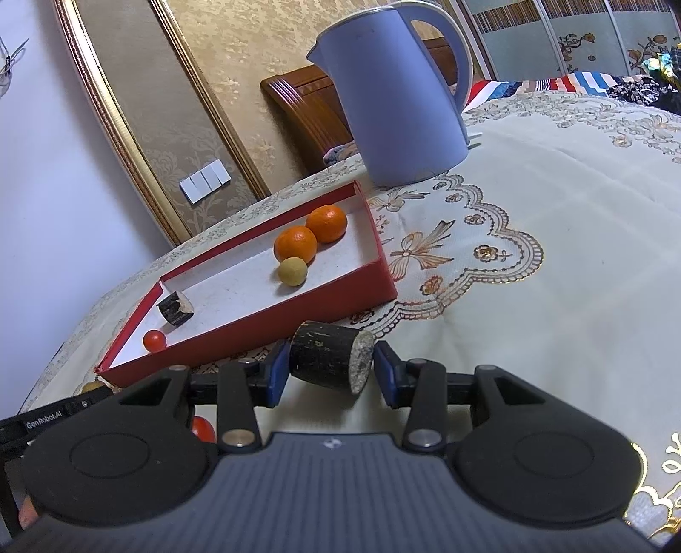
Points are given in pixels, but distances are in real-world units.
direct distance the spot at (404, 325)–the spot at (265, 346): 110 millimeters
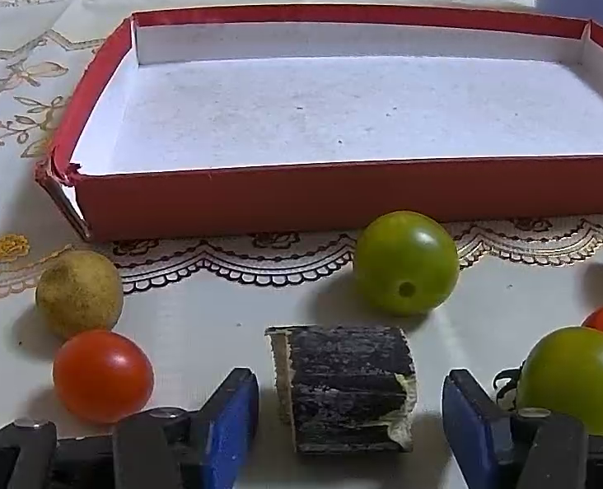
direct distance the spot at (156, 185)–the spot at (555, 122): 231 millimeters
